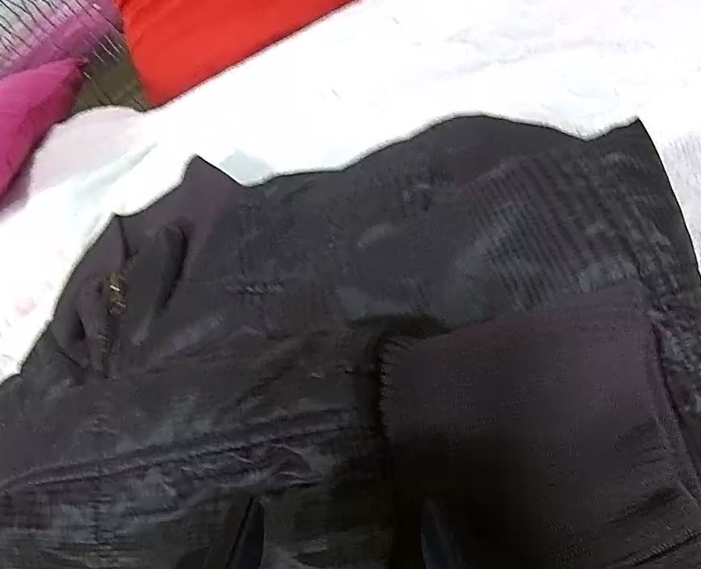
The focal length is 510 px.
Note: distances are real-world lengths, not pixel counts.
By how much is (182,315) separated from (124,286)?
6.5cm

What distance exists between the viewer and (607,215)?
0.500 ft

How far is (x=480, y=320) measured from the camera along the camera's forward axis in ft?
0.541

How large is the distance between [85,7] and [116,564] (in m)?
0.896

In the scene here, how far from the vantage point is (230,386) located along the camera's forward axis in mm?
169

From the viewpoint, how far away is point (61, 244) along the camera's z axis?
458mm

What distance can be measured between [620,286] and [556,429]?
4.8 cm

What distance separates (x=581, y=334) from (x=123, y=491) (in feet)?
0.546

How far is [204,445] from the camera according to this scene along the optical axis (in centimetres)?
16.2

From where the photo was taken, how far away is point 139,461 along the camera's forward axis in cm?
16.9

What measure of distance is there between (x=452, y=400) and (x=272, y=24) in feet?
1.826

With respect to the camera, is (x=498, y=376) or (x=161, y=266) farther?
(x=161, y=266)

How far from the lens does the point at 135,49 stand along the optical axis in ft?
2.004

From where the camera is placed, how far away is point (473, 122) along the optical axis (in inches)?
8.33

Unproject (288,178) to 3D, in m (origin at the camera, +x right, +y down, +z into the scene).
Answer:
(-0.034, -0.060, 0.281)

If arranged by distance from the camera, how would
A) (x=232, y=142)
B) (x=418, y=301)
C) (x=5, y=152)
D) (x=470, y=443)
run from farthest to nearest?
(x=5, y=152), (x=232, y=142), (x=418, y=301), (x=470, y=443)

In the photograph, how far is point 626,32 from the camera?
0.272m

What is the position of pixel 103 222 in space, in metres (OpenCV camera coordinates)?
(-0.241, -0.069, 0.459)

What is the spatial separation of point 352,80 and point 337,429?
11.90 inches

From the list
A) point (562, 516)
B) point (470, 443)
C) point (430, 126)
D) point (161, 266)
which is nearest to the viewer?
point (562, 516)

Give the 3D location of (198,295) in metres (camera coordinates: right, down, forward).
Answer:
(-0.078, 0.004, 0.254)

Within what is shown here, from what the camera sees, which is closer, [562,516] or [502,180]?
[562,516]

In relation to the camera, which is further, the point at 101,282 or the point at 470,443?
the point at 101,282
